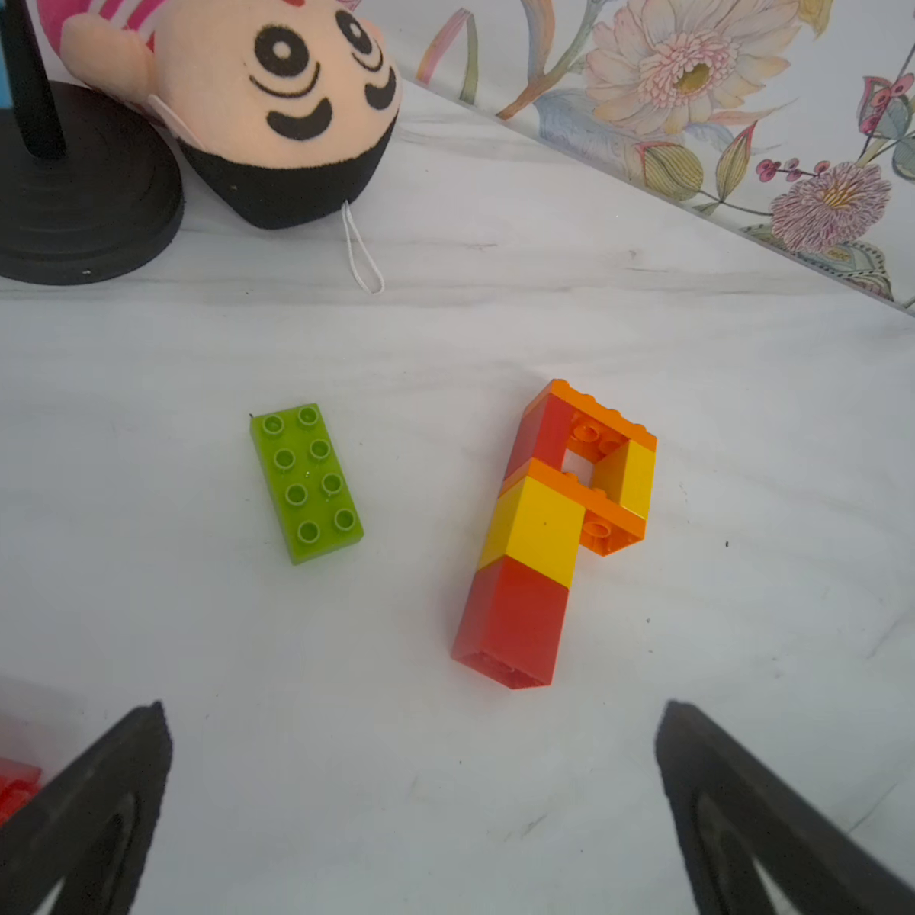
To drag a selection box from the center of the lime green lego brick seen at column 318, row 516 to the center of the plush doll in top-origin pixel coordinates, would the y displacement be negative or positive?

Negative

The yellow brick seen at column 537, row 519 is not as close as the plush doll to which side edge of the photo, right or left?

Left

After spinning the image a full circle, would the plush doll lie left or right of centre?

Left

If the robot turned its wrist camera as little as possible so that the lime green lego brick seen at column 318, row 516 just slipped out of view, would it turn left or right?

Right

